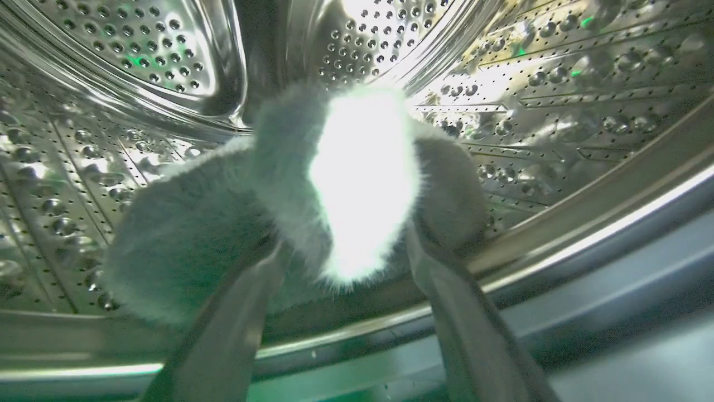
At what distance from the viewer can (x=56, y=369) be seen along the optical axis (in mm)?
84
